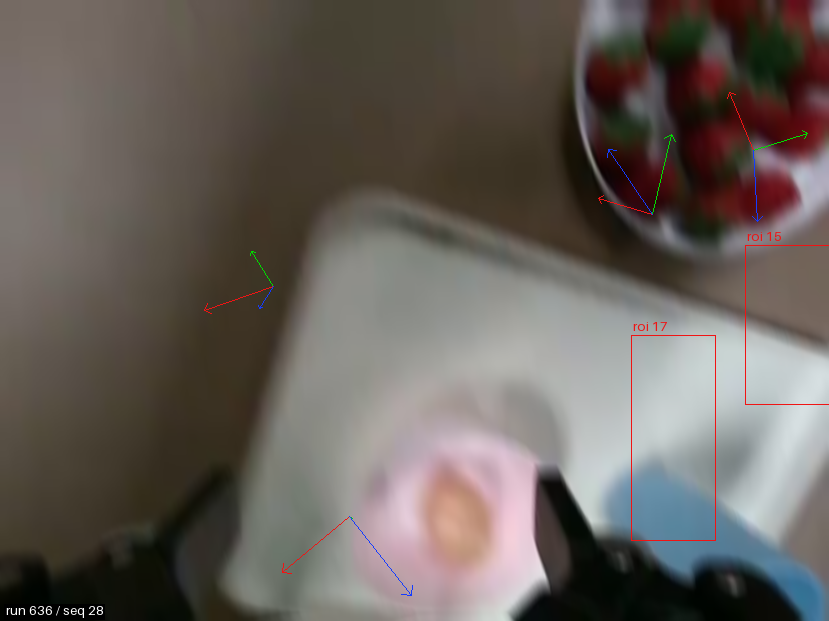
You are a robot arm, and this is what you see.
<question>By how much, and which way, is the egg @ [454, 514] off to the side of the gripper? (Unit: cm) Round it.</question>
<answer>right: 3</answer>
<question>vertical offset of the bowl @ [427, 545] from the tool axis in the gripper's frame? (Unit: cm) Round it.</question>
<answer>down: 11</answer>
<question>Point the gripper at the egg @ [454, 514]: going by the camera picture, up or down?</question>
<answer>down</answer>
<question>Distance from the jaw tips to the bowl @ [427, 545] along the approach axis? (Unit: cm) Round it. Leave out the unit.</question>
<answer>14</answer>
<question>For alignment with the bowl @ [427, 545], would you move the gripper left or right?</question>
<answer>right</answer>
